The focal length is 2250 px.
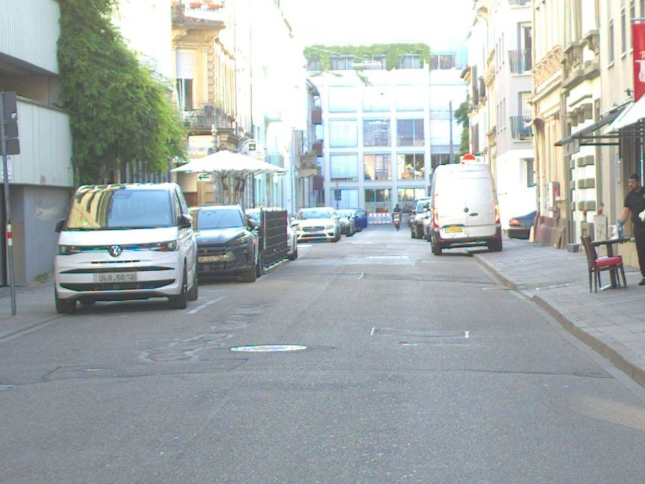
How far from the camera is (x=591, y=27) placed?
60.0 m

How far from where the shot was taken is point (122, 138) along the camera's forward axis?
4951cm

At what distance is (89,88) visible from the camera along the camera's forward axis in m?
49.2

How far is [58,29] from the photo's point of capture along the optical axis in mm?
46042

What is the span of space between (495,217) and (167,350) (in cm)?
4296

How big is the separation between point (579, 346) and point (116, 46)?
2814cm

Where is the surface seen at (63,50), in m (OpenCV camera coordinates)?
(-5.32, -3.91, 46.66)

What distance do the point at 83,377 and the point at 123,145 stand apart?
30163mm

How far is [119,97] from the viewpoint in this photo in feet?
162

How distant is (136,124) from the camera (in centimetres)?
4959

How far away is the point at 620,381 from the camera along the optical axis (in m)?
18.6

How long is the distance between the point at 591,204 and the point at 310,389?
43160 millimetres

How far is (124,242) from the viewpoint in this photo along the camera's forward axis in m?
32.7

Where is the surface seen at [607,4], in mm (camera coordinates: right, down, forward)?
(6694, -5540, 52625)

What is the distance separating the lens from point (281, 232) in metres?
52.4

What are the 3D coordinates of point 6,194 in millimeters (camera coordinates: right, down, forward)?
(-5900, -881, 42308)
